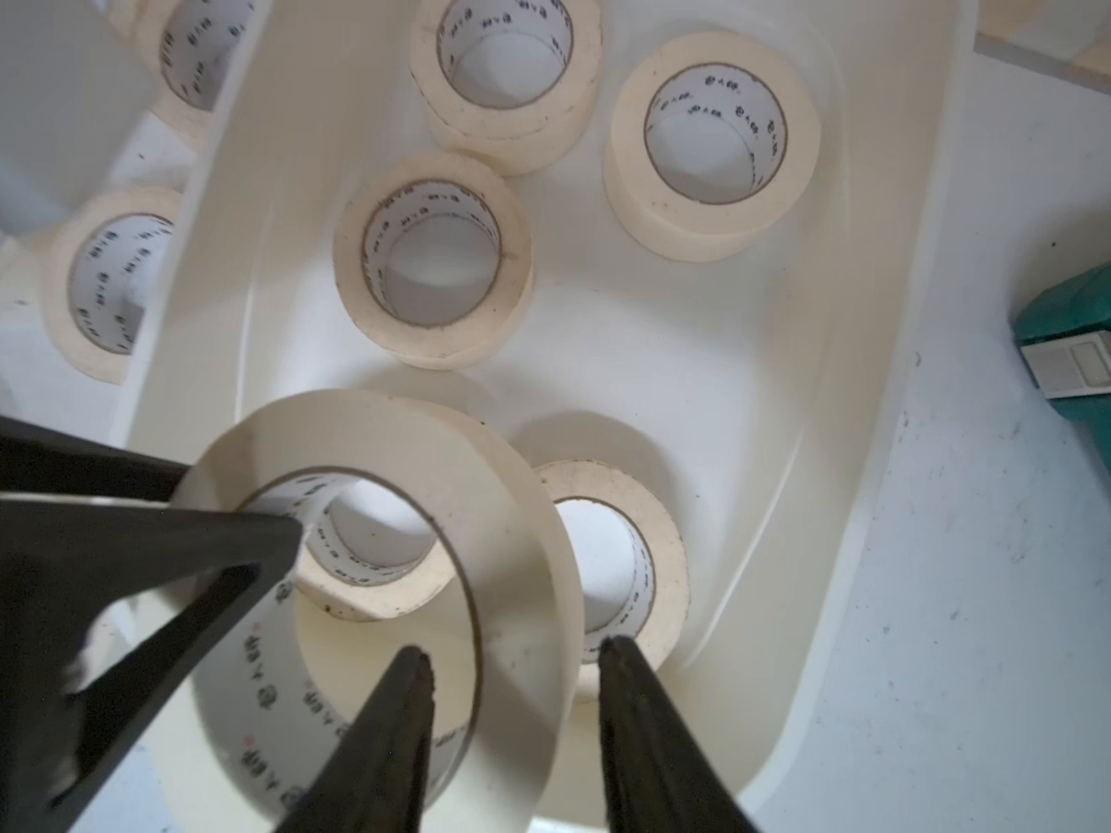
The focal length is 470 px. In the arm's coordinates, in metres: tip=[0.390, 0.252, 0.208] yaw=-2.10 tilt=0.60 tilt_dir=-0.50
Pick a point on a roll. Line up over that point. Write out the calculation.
Roll: at (712, 76)
Where the gripper would land: (508, 659)
Error right in the picture ≈ 0.119 m
Error up in the picture ≈ 0.262 m
Picture right, in the arm's axes = (cos(yaw), sin(yaw)) = (cos(-2.10), sin(-2.10)) = (-0.505, -0.863)
Picture up, in the arm's axes = (-sin(yaw), cos(yaw)) = (0.863, -0.505)
Move = error right * picture right + error up * picture up = 0.119 * (-0.505, -0.863) + 0.262 * (0.863, -0.505) = (0.166, -0.235) m
Goal = tip + move = (0.390, 0.252) + (0.166, -0.235) = (0.556, 0.017) m
Length of the move = sqrt(0.166^2 + (-0.235)^2) = 0.288 m
Lined up already (within 0.02 m)? 0.288 >= 0.02, so no
